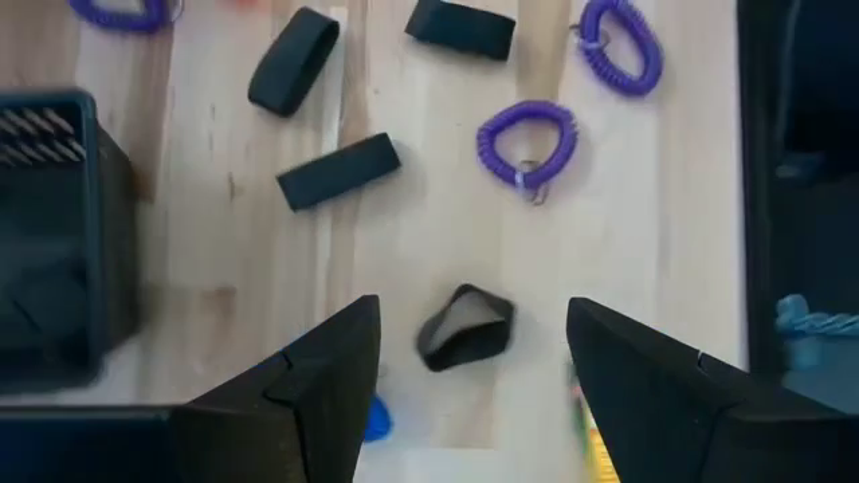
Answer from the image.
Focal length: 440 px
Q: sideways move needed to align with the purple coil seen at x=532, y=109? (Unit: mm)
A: 43 right
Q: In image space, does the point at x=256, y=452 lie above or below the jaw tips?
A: below
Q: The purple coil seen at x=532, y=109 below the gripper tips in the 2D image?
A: no
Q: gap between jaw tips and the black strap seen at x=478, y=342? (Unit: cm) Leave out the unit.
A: 10.3
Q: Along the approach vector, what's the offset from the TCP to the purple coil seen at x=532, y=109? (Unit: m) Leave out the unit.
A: 0.146
